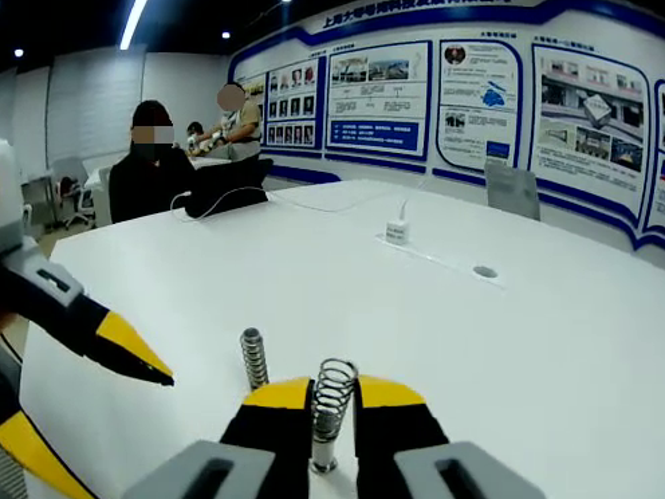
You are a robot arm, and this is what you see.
In terms of distance from the camera, does the spot at 565,128 exceed the spot at 530,420? Reply YES or NO. -> YES
Which is closer: the spot at 510,222, the spot at 491,259? Reply in plain English. -> Between the spot at 510,222 and the spot at 491,259, the one that comes first in depth is the spot at 491,259.
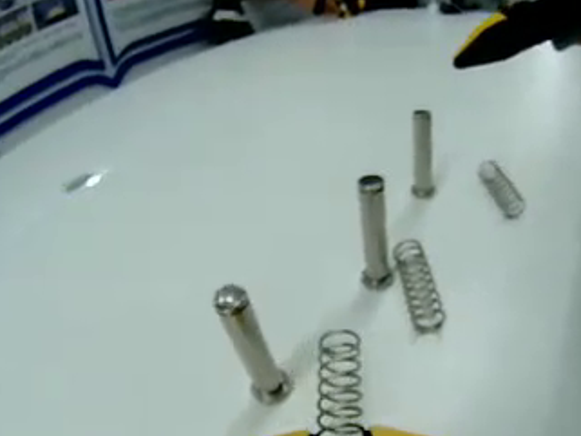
In terms of distance from the camera, does the spring near 337,379 exceed the spot at 62,369? Reply YES or NO. -> NO
Which is closer: the spot at 467,24, the spot at 161,42? Reply in plain English. -> Between the spot at 467,24 and the spot at 161,42, the one that comes first in depth is the spot at 467,24.
